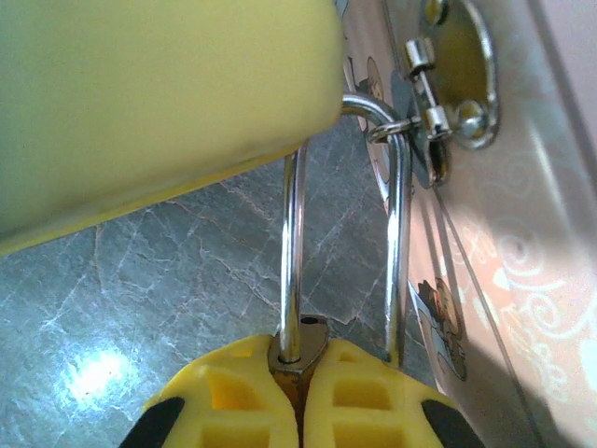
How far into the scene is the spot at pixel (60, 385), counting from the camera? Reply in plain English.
The camera is 12 centimeters from the spot at pixel (60, 385).
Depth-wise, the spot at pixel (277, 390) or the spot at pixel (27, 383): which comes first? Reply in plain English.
The spot at pixel (277, 390) is closer.
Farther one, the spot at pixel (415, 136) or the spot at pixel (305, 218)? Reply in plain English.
The spot at pixel (305, 218) is further away.
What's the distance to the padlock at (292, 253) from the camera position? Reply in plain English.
Estimated at 7 centimeters.
